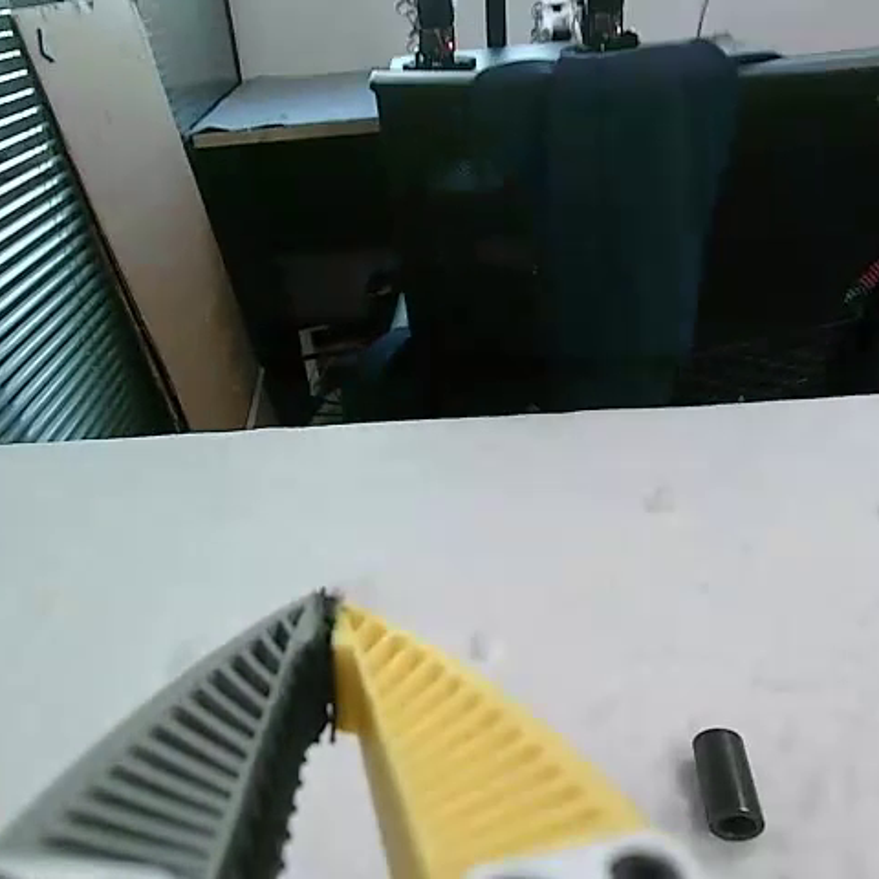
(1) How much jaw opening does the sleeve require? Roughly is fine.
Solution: Approximately 2 cm
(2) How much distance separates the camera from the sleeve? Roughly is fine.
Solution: Approximately 28 cm
